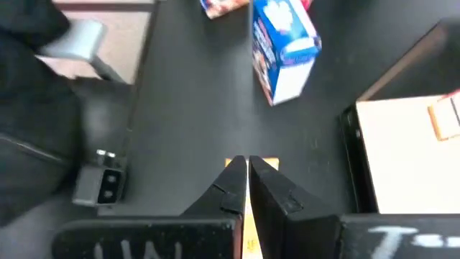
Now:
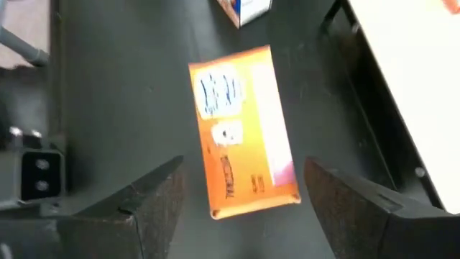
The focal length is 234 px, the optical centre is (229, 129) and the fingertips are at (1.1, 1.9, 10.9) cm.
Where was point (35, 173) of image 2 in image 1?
[105, 185]
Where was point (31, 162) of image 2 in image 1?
[105, 177]
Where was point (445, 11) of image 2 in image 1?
[434, 138]
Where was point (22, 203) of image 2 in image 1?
[96, 205]
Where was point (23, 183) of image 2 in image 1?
[100, 191]
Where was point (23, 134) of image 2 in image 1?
[104, 155]
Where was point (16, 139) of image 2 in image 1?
[100, 158]
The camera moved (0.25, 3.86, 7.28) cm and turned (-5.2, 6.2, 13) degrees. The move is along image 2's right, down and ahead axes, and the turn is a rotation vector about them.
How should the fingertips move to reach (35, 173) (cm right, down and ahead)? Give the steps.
Same point in image 1: (105, 185)
Lens distortion: small
Corrected for the turn = (105, 185) rotated by (5.2, -6.2, -13) degrees = (89, 196)
Parallax in x = 89 - 35 = 54 px
Pixels from centre = 89 - 229 = -140 px
Depth = (focal length * move right - pixels from centre * move ahead) / parallax = (234 * 0.25 - (-140) * 7.28) / 54 = (58.5 - (-1019.2)) / 54 = 1077.7 / 54 = 20.0 cm
Right of the camera ≈ -16.8 cm
Down from the camera ≈ 3.8 cm
Offset = (right, down, depth) - fingertips = (-16.8, 3.8, 20.0) - (1.1, 1.9, 10.9) = (-17.9, 1.9, 9.1) cm
If I closed now, would that point be between the fingertips? no
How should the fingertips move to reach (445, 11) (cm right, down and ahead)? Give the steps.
Same point in image 1: (434, 138)
Lens distortion: small
Corrected for the turn = (434, 138) rotated by (5.2, -6.2, -13) degrees = (389, 77)
Parallax in y = 77 - 11 = 66 px
Pixels from centre = 77 - 129 = -52 px
Depth = (focal length * move down - pixels from centre * move ahead) / parallax = (234 * 3.86 - (-52) * 7.28) / 66 = (903.24 - (-378.56)) / 66 = 1281.8 / 66 = 19.4 cm
Right of the camera ≈ 18.1 cm
Down from the camera ≈ -9.9 cm
Offset = (right, down, depth) - fingertips = (18.1, -9.9, 19.4) - (1.1, 1.9, 10.9) = (17.0, -11.8, 8.5) cm
If I closed now, would that point be between the fingertips? no
